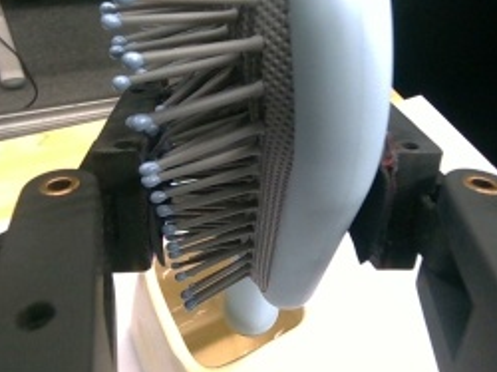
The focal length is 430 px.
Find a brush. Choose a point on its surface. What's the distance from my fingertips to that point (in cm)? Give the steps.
Where the fingertips would meet: pixel (246, 124), depth ≈ 10.8 cm
Brush: pixel (245, 16), depth ≈ 7.5 cm
Forward = object depth − fingertip depth = 7.5 − 10.8 = -3.3 cm
Right of the fingertips ≈ -0.2 cm
Down from the fingertips ≈ -1.7 cm
Total distance = √(forward² + right² + down²) = √((-3.3)² + (-0.2)² + (-1.7)²) = 3.7 cm
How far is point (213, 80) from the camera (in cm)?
8.4
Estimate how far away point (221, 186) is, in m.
0.089
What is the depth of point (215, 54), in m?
0.077
